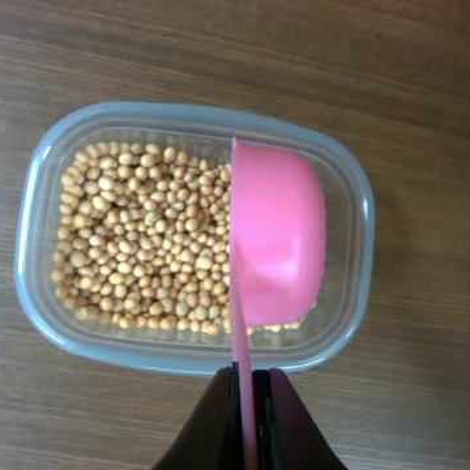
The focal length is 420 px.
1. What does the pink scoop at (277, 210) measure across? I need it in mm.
32 millimetres.
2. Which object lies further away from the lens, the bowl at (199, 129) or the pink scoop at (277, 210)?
The bowl.
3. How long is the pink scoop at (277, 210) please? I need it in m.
0.060 metres.
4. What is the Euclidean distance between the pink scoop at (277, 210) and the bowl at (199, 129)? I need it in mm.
83 millimetres.
